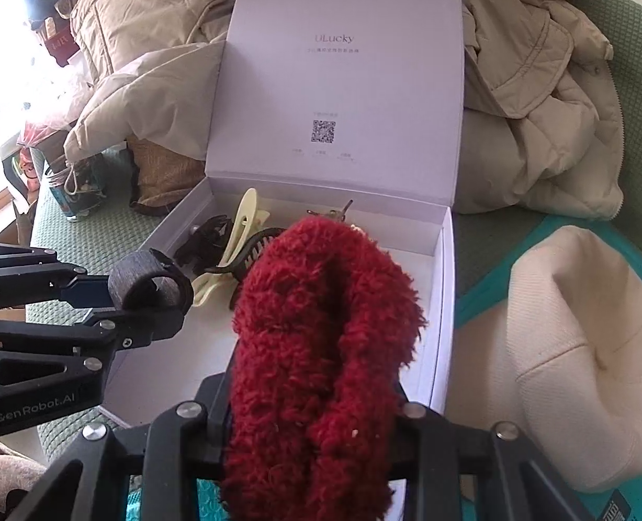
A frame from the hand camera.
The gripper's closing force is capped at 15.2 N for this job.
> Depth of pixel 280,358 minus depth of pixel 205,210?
about -21.3 cm
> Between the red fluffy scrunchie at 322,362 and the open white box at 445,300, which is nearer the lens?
the red fluffy scrunchie
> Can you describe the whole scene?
A black robot gripper is at a red fluffy item in front of an open pale box with a few hair clips inside. Beige padded clothing lies behind the box, and a cream knitted item rests on something teal to the right. More clutter sits at the left, near a bright light.
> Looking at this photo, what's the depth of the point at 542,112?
about 26.7 cm
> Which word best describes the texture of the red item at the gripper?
Fluffy
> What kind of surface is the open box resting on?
Pale green textured fabric
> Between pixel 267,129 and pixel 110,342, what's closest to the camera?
pixel 110,342
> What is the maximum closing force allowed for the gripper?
15.2 N
